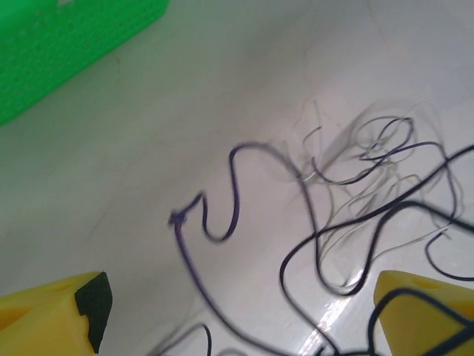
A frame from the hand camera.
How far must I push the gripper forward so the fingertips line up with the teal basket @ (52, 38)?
9.9cm

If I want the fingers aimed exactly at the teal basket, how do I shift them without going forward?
Left 10.0cm, then up 7.2cm

